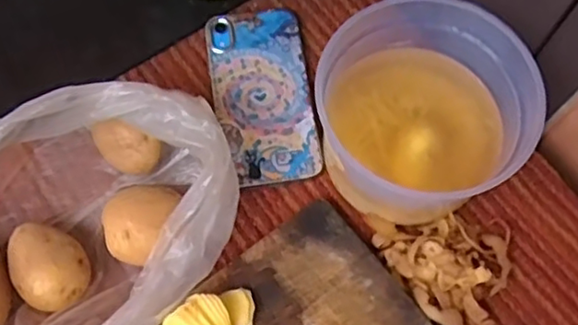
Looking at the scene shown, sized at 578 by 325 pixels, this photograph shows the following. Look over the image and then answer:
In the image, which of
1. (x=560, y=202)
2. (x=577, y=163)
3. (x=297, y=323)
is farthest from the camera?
(x=577, y=163)

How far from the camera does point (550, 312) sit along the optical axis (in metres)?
0.45

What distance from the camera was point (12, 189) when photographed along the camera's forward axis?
488 mm

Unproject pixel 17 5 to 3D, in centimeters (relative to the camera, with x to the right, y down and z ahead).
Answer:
(-23.8, -13.9, 54.9)

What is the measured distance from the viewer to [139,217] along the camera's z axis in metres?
0.43

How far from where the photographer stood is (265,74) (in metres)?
0.52

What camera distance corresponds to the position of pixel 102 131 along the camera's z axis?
0.46m

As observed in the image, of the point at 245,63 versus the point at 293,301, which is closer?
the point at 293,301

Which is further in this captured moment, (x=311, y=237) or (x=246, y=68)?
(x=246, y=68)

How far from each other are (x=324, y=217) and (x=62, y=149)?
0.704ft

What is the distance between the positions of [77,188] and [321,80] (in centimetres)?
20.8

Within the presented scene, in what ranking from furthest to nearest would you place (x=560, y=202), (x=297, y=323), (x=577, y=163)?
1. (x=577, y=163)
2. (x=560, y=202)
3. (x=297, y=323)

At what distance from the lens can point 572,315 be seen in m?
0.45

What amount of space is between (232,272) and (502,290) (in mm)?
192

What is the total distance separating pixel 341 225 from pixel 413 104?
106 millimetres

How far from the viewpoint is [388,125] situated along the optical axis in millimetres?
478

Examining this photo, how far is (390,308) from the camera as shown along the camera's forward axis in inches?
17.19

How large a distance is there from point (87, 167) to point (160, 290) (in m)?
0.14

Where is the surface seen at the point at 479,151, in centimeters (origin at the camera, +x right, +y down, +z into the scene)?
(14.0, -0.8, 47.3)

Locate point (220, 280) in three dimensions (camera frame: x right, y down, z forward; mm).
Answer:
(-48, 83, 448)

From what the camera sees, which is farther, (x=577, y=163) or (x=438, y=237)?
(x=577, y=163)

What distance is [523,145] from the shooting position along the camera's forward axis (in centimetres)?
41.6

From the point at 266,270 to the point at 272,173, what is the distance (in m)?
0.08
